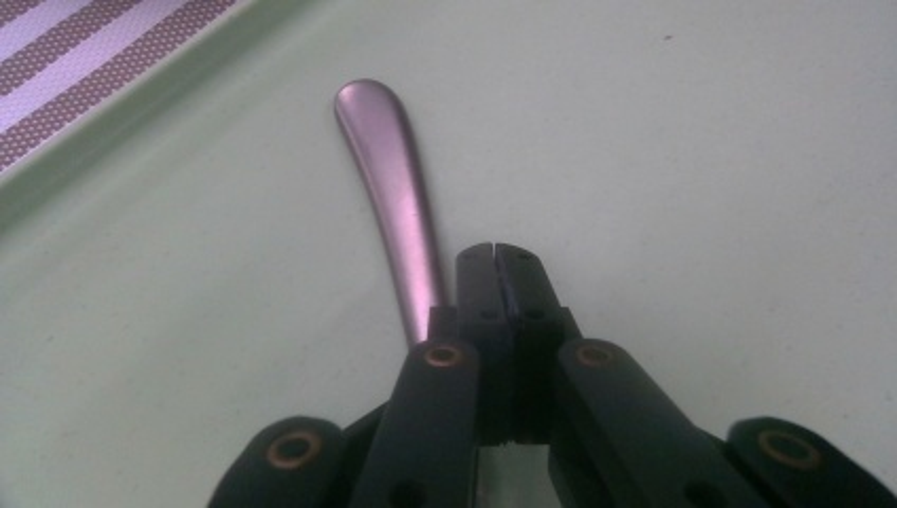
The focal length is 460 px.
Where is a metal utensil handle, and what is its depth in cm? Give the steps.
Location: (390, 195)
Opposite edges: (374, 215), (427, 199)
Span in pixels = √((427 - 374)² + (215 - 199)²) = 55 px
True span ≈ 1.4 cm
Depth = focal length × true span / span in pixels = 460 × 1.4 / 55 = 11.7 cm
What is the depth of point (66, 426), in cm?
10.5
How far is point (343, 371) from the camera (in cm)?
11.0
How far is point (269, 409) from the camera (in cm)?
10.7
